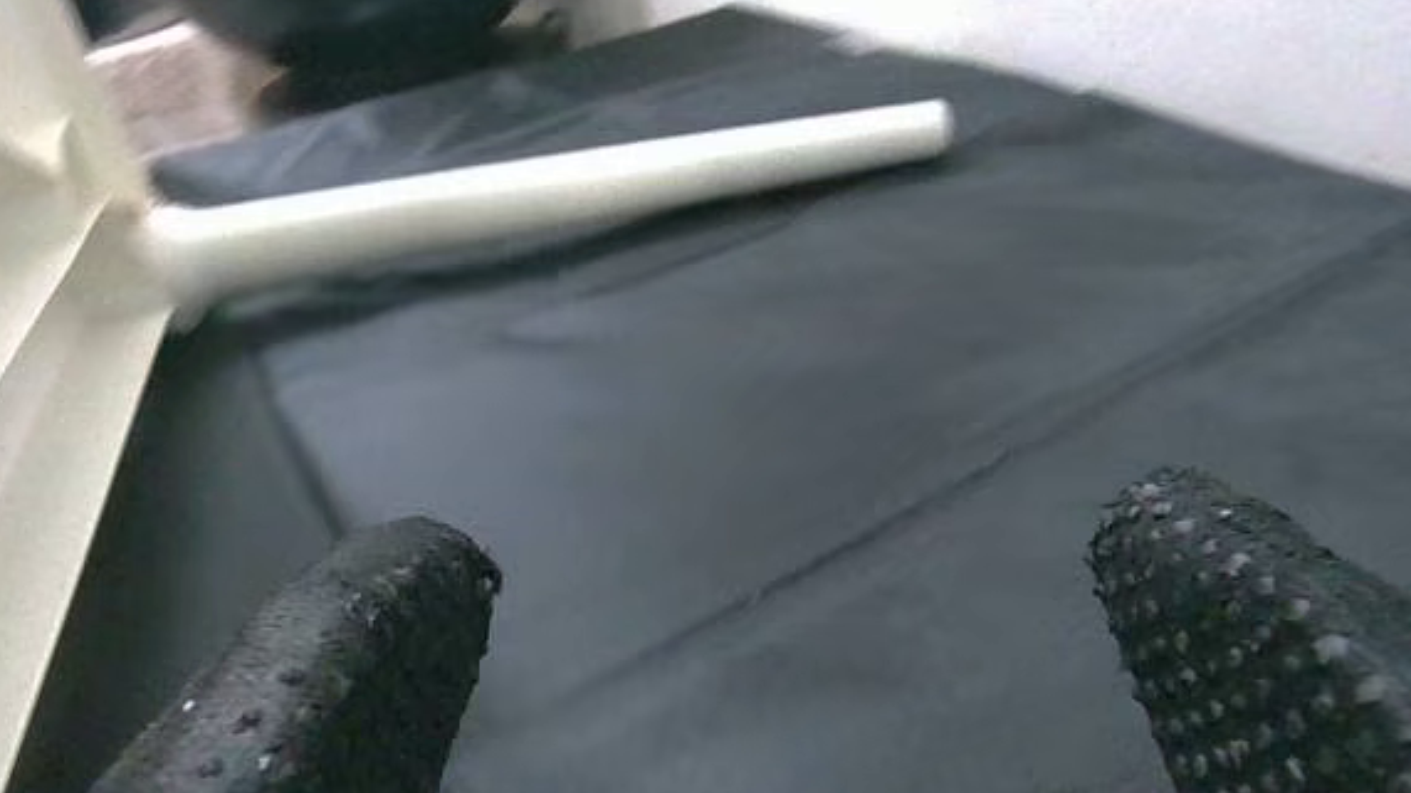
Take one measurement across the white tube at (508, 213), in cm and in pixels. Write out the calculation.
Real size ≈ 38.7 cm
Edges: (155, 262), (941, 154)
Size in pixels = √((941 − 155)² + (262 − 154)²) = 793 px
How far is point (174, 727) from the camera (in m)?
0.064
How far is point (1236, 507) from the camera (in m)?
0.088
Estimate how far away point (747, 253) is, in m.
0.470
